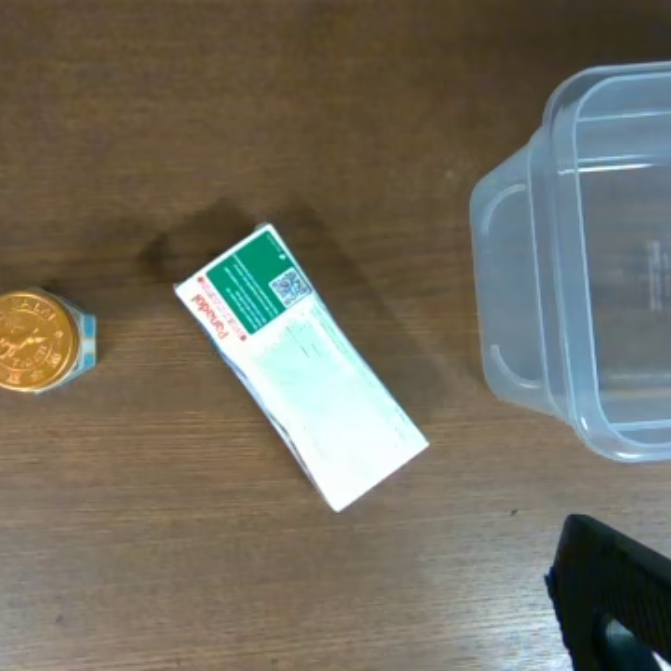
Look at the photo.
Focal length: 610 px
The small gold-lidded jar on the left side of the tool? (Y/N) Answer: Y
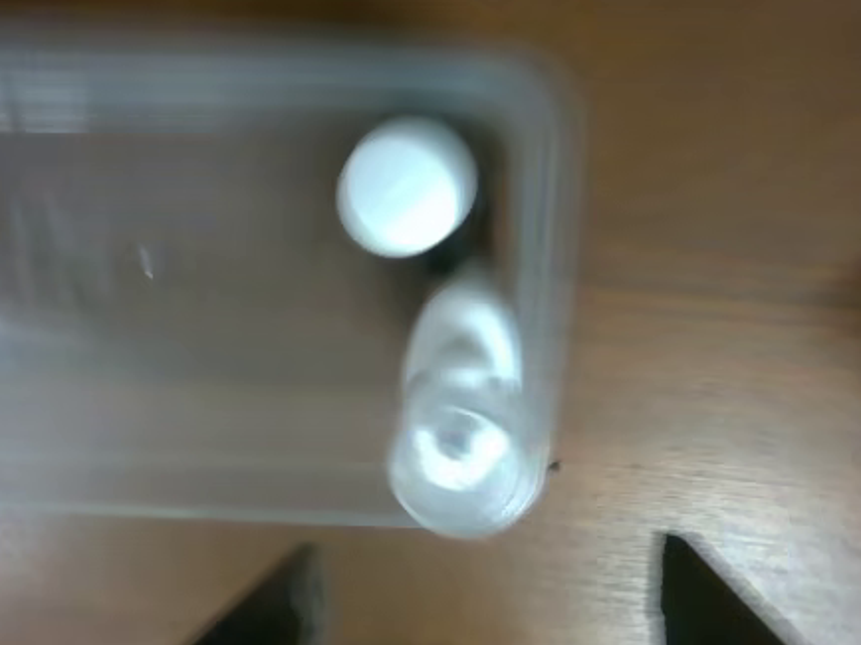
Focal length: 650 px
The white cap on the left side of the tool? (Y/N) Answer: Y
